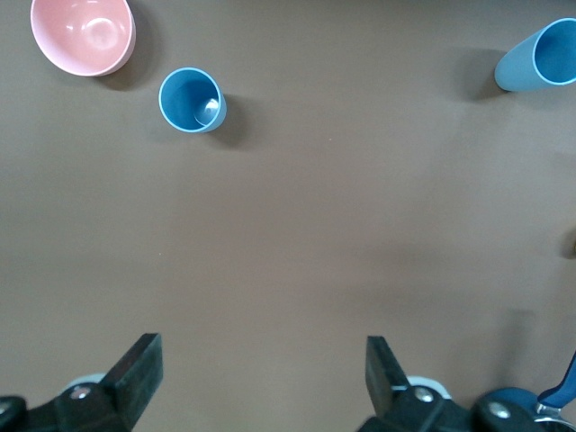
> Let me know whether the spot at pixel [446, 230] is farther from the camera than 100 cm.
No.
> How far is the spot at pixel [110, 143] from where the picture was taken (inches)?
About 21.6 in from the camera.
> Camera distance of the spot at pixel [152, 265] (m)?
Maybe 0.583 m.
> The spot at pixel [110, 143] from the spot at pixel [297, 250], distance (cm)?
I get 34.5 cm.
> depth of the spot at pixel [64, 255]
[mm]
Looks like 580 mm.
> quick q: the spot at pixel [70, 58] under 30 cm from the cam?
No.
